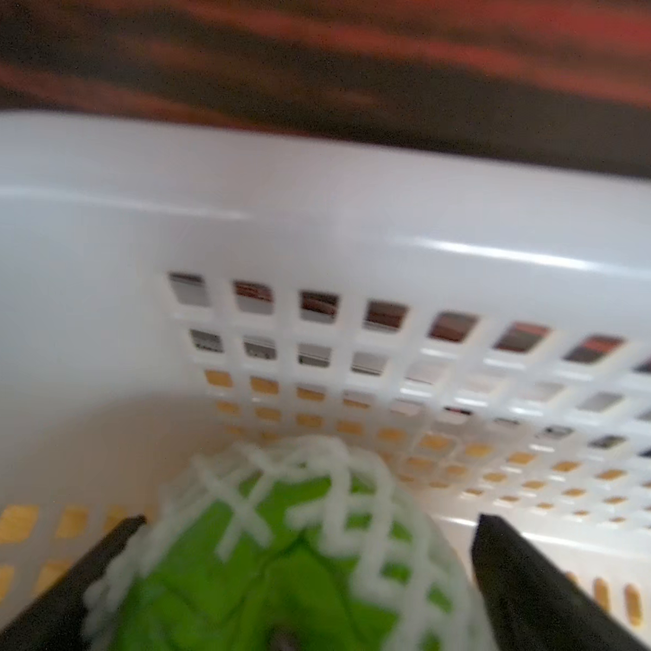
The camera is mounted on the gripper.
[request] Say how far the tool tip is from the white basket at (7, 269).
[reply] 8.4 cm
